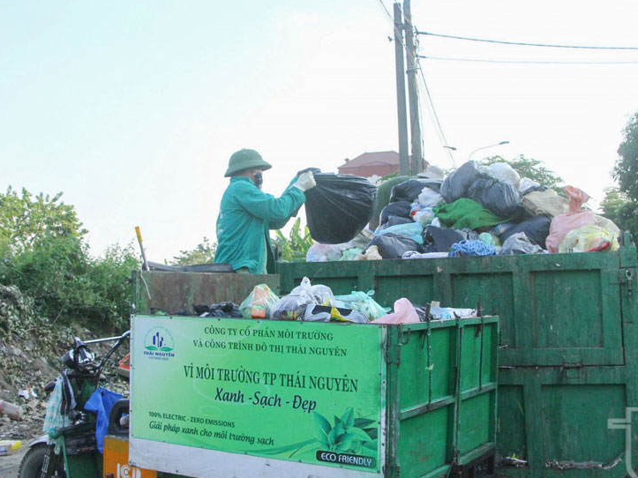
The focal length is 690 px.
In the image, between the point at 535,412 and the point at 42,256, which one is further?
the point at 42,256

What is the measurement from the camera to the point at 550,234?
17.1 feet

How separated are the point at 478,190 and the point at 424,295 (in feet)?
4.58

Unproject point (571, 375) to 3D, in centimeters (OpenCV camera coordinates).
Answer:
(161, 87, 442)

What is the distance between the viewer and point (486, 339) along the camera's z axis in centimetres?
400

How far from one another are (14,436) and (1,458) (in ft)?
2.71

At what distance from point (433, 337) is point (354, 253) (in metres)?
2.55

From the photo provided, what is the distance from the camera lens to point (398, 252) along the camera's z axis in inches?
216

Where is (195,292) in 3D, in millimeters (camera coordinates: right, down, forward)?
(-780, 337, 4383)

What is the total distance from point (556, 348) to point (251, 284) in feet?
6.75

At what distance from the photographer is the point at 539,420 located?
4.47 meters

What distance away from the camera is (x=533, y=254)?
14.9ft

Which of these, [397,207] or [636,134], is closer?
[397,207]

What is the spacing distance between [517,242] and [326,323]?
2508 mm

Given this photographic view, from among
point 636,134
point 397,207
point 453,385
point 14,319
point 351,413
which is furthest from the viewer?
point 636,134

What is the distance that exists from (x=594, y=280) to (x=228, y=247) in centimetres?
251

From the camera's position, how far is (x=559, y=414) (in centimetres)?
447

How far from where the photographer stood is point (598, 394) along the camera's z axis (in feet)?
14.5

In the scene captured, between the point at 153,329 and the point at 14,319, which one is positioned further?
the point at 14,319

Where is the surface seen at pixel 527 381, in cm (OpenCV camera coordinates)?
(135, 92, 448)

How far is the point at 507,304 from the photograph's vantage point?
457cm

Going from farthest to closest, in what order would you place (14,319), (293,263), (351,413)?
(14,319), (293,263), (351,413)

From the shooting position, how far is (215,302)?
4.50 metres
